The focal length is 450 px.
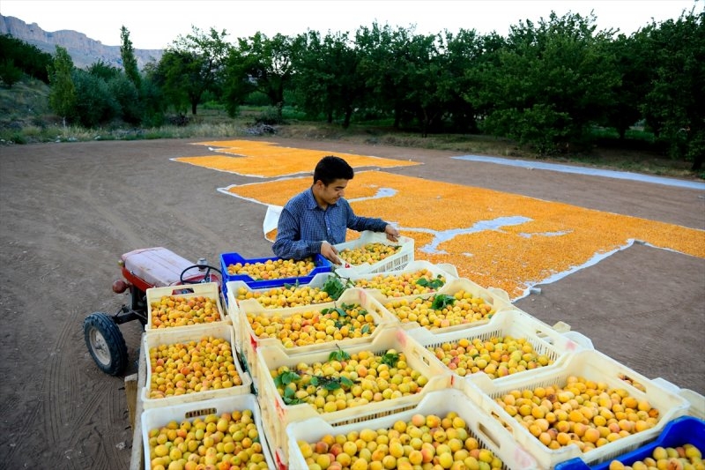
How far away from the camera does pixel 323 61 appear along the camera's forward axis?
3525cm

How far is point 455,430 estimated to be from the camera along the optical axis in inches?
79.7

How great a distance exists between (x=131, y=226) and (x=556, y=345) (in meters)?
8.79

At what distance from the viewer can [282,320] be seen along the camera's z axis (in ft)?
9.63

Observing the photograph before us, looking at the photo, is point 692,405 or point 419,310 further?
point 419,310

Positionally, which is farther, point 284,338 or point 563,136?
point 563,136

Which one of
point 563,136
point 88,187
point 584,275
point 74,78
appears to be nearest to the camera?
point 584,275

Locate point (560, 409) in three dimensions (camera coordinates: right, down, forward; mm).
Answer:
(986, 825, 2111)

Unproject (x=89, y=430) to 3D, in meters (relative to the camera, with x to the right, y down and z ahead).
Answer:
(-2.12, 1.58, 3.60)

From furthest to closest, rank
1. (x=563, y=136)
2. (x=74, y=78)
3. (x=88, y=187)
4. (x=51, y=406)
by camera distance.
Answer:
(x=74, y=78) > (x=563, y=136) > (x=88, y=187) > (x=51, y=406)

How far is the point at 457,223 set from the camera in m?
9.20

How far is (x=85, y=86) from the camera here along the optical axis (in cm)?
3216

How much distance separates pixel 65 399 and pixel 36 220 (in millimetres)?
7163

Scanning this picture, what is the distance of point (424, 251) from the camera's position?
7.56 metres

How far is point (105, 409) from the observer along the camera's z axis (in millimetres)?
3842

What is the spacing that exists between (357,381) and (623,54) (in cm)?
2795

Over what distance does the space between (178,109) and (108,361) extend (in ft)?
177

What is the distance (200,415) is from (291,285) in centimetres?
126

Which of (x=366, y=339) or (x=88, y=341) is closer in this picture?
(x=366, y=339)

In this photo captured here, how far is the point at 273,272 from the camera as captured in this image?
148 inches

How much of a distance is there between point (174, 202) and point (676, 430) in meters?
11.2

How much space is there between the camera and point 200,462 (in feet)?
7.07

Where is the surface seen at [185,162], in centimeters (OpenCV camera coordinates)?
(-679, -294, 1814)
